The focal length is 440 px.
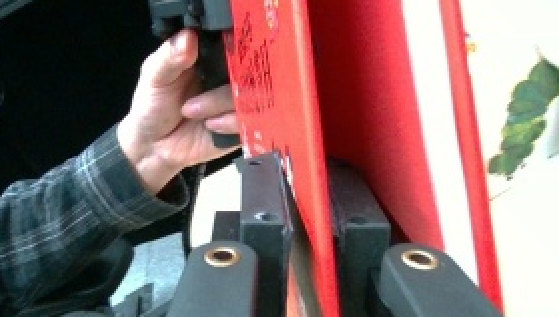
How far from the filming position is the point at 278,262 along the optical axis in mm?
77

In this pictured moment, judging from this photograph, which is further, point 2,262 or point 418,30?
point 2,262

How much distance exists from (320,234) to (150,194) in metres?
0.28

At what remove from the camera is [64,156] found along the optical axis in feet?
4.03

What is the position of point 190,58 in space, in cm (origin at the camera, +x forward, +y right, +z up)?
(24.4, -5.1, 5.7)

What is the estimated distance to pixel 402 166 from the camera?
0.09 metres

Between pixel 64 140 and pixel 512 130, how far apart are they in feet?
3.87

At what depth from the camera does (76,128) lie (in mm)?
1201

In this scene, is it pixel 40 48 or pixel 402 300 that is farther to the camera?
pixel 40 48

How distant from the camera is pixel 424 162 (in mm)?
86

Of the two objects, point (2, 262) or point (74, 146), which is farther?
point (74, 146)

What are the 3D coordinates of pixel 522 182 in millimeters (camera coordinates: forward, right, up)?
(362, 195, -19)

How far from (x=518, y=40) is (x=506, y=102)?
0.145 feet

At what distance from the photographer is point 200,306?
5.9cm

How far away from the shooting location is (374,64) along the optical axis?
0.314 ft

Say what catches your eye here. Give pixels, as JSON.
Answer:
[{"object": "cover", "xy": [316, 116]}]

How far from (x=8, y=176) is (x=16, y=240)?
3.216 ft

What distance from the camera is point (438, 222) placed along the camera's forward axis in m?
0.09
